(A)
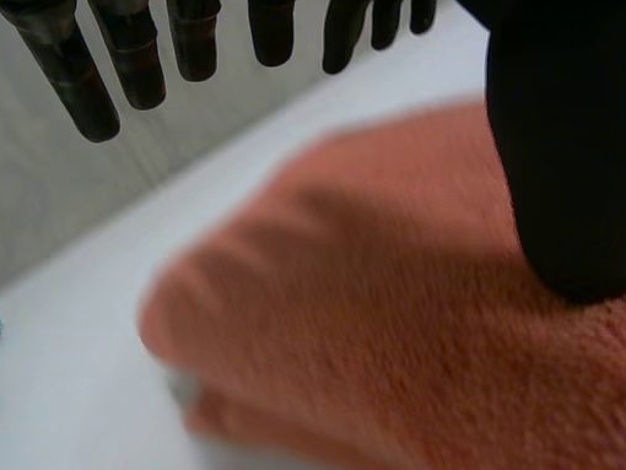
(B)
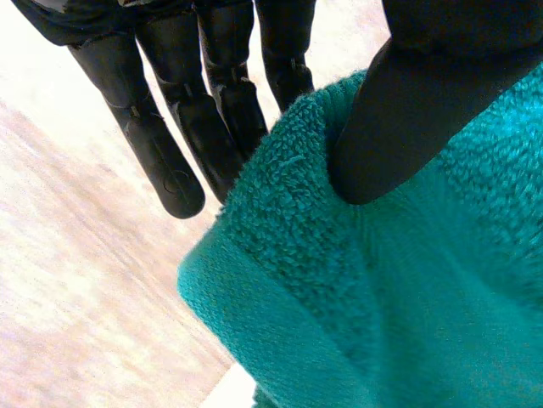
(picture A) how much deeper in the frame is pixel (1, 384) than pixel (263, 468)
150mm
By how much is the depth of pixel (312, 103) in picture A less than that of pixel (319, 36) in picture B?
263mm
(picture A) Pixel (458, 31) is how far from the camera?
618mm
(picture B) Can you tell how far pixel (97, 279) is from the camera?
545mm
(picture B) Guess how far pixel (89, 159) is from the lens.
582mm
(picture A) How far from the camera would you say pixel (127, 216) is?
599mm
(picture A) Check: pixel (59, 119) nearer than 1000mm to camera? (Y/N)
Y
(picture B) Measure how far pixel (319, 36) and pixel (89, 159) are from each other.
681mm
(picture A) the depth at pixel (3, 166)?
544mm
